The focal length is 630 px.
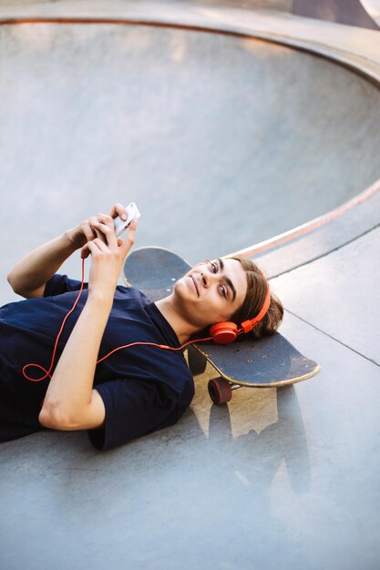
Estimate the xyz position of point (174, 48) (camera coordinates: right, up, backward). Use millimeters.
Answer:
(-194, 2957, -7848)

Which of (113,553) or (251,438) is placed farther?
(251,438)

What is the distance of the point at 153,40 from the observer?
26.0 feet

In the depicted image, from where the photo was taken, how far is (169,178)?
6504 millimetres

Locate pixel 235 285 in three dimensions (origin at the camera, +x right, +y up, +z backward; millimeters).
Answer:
(184, -2, -2539)

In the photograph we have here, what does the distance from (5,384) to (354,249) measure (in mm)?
2325

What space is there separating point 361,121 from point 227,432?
478 cm

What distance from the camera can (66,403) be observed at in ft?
6.73

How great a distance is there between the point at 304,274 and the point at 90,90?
467 centimetres

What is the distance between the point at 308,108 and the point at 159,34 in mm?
2307

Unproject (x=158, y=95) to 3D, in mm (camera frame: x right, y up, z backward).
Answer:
(-375, 2236, -7387)

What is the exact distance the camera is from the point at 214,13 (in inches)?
378

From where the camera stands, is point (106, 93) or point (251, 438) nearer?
point (251, 438)

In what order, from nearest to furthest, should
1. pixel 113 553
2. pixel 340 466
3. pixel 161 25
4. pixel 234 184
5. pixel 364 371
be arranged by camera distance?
pixel 113 553 < pixel 340 466 < pixel 364 371 < pixel 234 184 < pixel 161 25

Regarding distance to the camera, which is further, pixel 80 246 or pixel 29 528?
pixel 80 246

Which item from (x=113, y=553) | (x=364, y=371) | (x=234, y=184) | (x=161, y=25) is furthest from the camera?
(x=161, y=25)

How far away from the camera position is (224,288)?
253 centimetres

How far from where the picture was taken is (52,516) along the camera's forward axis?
84.7 inches

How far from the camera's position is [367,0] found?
9.95 meters

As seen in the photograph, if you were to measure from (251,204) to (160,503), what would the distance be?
427 centimetres

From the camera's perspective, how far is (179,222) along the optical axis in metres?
5.98

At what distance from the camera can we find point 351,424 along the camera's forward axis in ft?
8.49

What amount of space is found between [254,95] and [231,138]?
0.80 meters
